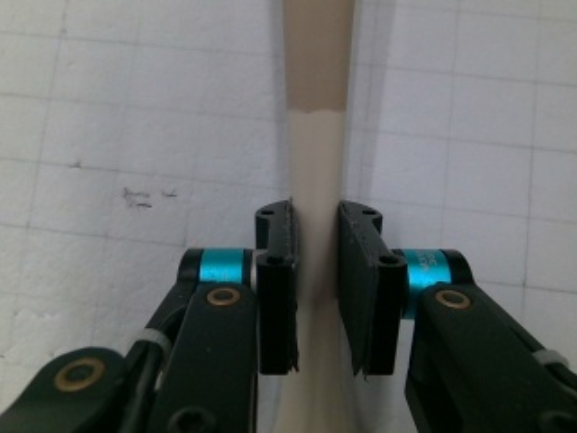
The depth of the point at (540, 78) is 4.5 inches.
The distance separating the point at (444, 190) and the point at (278, 311) is roughly 2.6 inches.
In camera coordinates, the point at (278, 311) has a depth of 2.8 inches.
The point at (163, 168) is farther from the camera than the point at (446, 307) by 1.9 inches.
